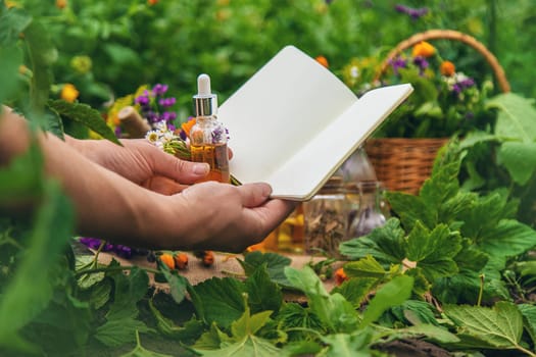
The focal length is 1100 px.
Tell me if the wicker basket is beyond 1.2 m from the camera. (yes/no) yes
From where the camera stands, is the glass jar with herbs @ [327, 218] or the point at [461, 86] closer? the glass jar with herbs @ [327, 218]
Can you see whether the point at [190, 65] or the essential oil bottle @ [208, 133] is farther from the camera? the point at [190, 65]
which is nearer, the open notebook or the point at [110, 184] the point at [110, 184]
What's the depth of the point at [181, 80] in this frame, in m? 2.1 m
